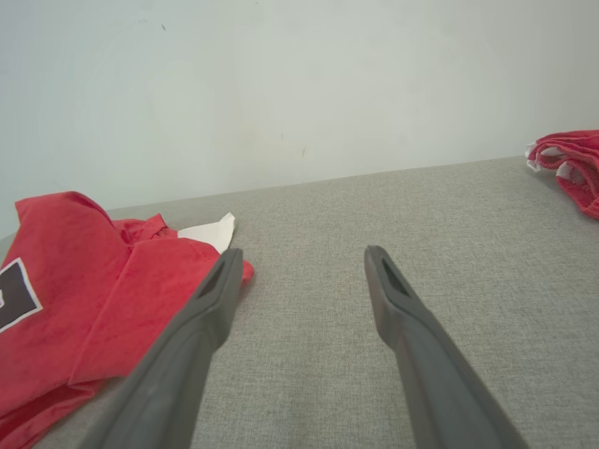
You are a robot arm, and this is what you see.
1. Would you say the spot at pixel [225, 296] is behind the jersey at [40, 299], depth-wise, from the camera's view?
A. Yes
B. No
B. No
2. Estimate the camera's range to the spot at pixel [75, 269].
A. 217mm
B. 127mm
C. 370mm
A. 217mm
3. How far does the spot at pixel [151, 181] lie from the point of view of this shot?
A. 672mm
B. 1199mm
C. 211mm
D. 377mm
A. 672mm
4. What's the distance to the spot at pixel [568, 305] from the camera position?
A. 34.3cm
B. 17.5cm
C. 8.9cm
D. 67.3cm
B. 17.5cm
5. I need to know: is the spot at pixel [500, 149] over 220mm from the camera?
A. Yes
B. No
A. Yes
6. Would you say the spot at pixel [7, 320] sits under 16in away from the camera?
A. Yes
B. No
A. Yes
